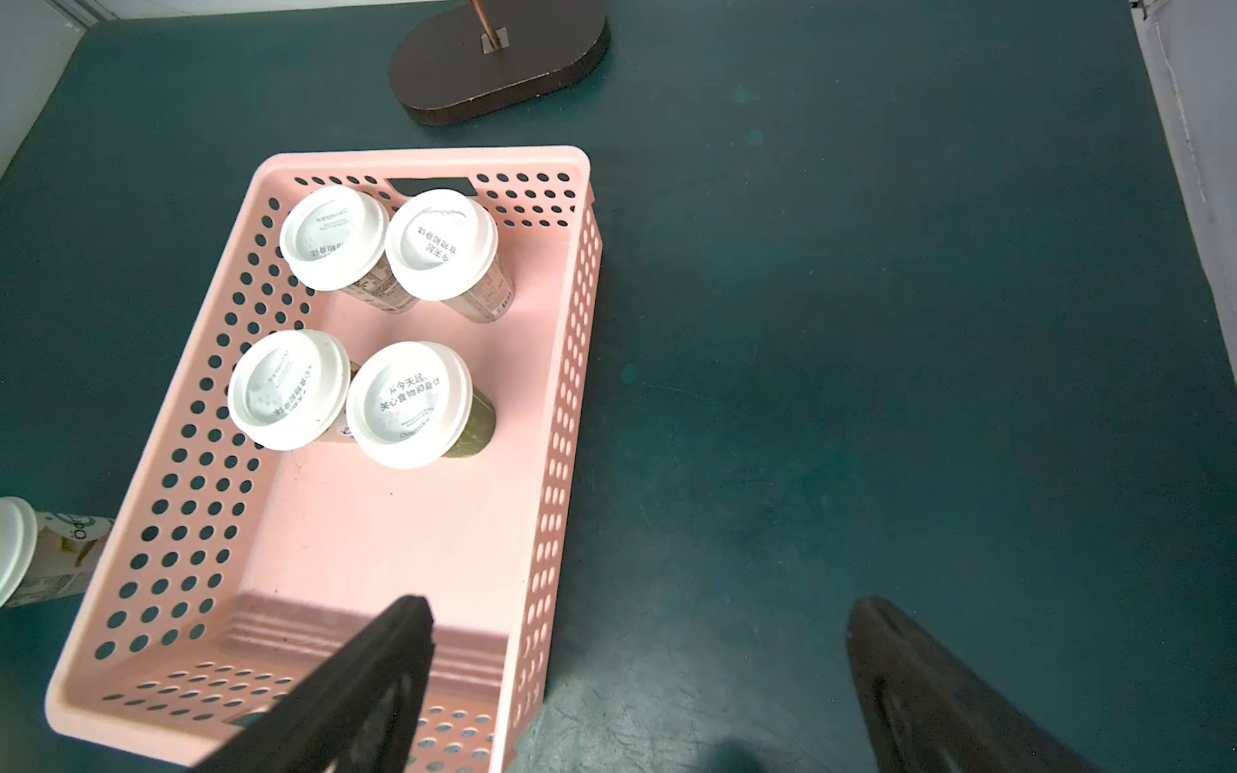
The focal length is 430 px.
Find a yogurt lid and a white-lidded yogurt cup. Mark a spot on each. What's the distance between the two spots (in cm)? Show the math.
Yogurt lid: at (444, 232), depth ≈ 29.3 cm
White-lidded yogurt cup: at (294, 374), depth ≈ 27.9 cm
Difference across the image ≈ 12.8 cm
Depth difference = 29.3 - 27.9 = 1.4 cm
Straight-line distance = √(difference across the image² + depth difference²) = √(12.8² + 1.4²) = 12.9 cm
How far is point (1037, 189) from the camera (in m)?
0.32
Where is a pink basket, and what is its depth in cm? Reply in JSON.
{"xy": [264, 549], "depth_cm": 32.1}
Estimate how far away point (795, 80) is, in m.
0.38
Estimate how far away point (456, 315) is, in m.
0.36
